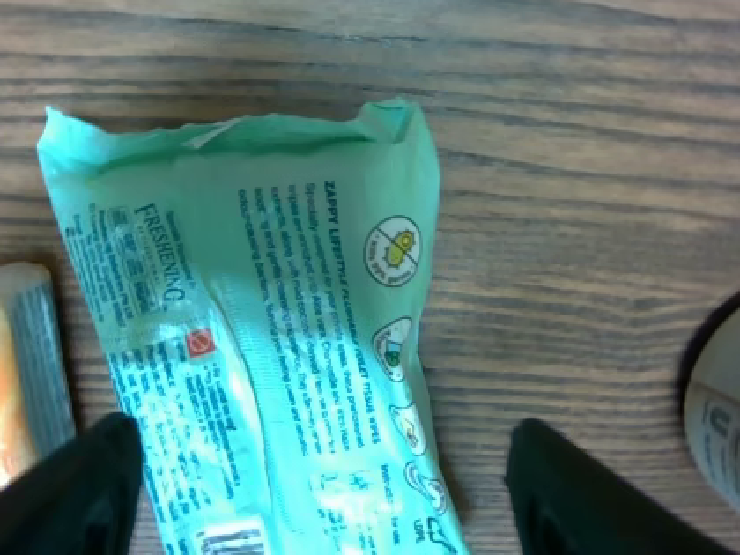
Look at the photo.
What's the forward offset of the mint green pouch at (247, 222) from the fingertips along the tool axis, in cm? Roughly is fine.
Projected onto the approach axis, the distance from the fingertips to the mint green pouch comes to 2 cm.
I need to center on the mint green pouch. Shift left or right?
The side of the gripper that the mint green pouch is on is the left.
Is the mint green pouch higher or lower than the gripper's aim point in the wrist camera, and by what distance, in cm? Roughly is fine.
The vertical component of the mint green pouch's offset from the gripper axis, in the wrist image, is 3 cm up.
